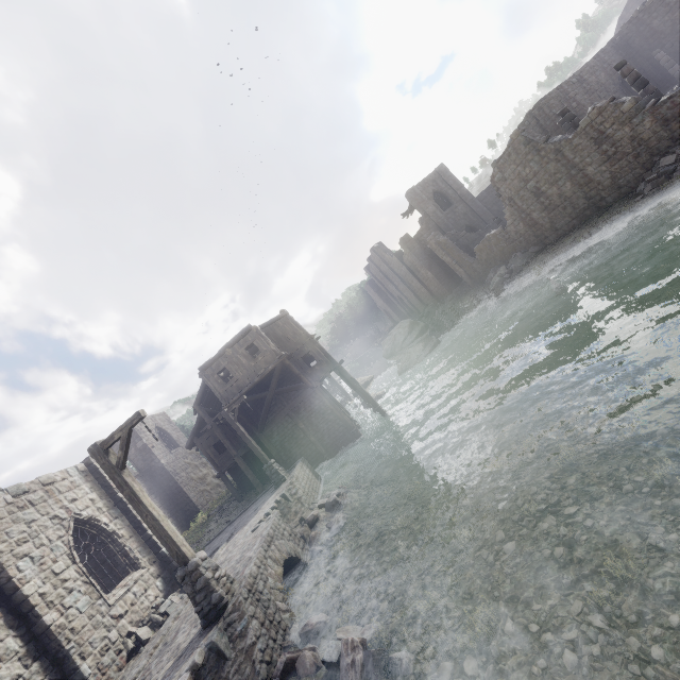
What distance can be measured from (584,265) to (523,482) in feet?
49.5

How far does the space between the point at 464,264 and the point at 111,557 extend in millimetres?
34896

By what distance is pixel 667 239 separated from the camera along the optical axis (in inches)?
488

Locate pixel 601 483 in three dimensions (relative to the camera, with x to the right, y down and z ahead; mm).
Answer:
(4402, 2420, 5715)

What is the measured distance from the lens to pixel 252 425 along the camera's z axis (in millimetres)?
22875

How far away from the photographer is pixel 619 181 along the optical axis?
18.5 meters

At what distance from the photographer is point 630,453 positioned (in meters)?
5.85

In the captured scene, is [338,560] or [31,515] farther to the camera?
[31,515]

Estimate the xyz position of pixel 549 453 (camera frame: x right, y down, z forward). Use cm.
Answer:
(455, 245, 738)

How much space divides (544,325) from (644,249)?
4.47 meters

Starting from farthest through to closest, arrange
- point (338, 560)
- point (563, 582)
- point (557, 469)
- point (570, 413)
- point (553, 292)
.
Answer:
point (553, 292) > point (338, 560) > point (570, 413) > point (557, 469) > point (563, 582)

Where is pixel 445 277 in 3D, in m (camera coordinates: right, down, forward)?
(12.67, -7.45, 40.75)

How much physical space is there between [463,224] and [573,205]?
20.9 m

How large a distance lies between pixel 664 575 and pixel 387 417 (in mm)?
17731

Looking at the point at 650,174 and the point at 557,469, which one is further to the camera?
the point at 650,174

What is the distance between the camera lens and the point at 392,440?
54.5 feet

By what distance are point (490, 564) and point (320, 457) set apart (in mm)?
18275

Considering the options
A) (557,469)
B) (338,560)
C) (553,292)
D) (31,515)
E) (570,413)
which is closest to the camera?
(557,469)

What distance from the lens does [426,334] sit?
4019 cm

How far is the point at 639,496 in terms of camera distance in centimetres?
504

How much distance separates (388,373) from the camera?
40.2 meters

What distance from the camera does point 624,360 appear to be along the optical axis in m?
8.37

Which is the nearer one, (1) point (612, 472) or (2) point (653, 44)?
(1) point (612, 472)
